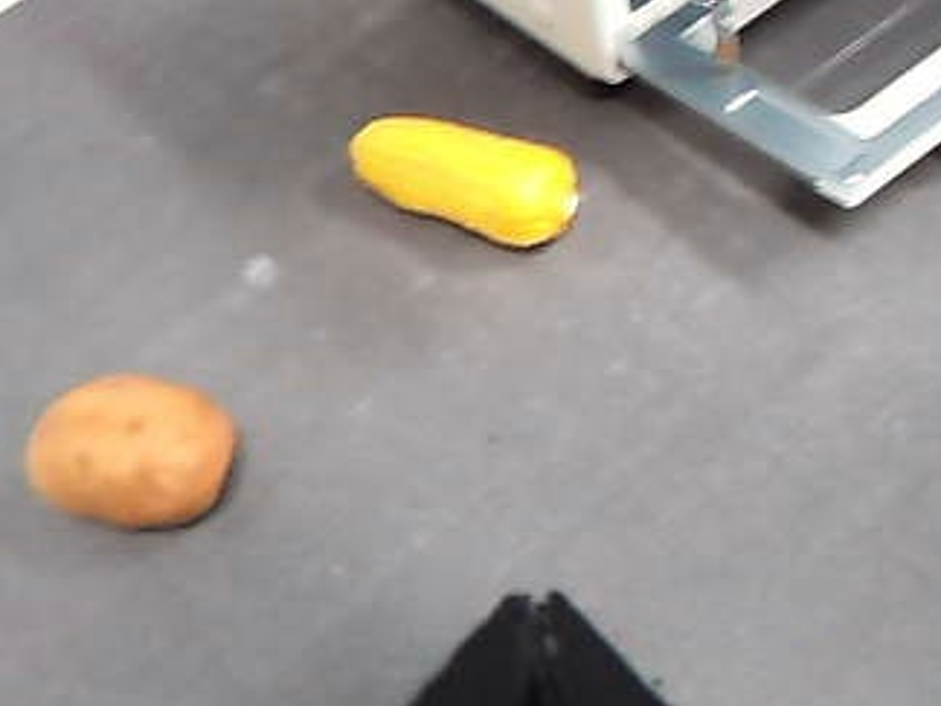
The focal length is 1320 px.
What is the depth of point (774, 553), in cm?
50.2
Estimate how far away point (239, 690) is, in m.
0.516
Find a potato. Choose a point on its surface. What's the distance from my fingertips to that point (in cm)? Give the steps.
Where the fingertips would meet: pixel (544, 687), depth ≈ 12.3 cm
Potato: pixel (135, 448), depth ≈ 53.6 cm
Forward = object depth - fingertip depth = 53.6 - 12.3 = 41.3 cm
Right of the fingertips ≈ -16.3 cm
Down from the fingertips ≈ 0.2 cm
Straight-line distance = √(forward² + right² + down²) = √(41.3² + (-16.3)² + 0.2²) = 44.4 cm
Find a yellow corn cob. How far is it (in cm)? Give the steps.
Location: (500, 187)
Edges: (451, 222), (474, 129)
Span in pixels = √((474 - 451)² + (222 - 129)²) = 96 px
Real span ≈ 4.5 cm
Distance = focal length · real span / span in pixels = 1320 · 4.5 / 96 = 61.9 cm
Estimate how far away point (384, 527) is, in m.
0.548
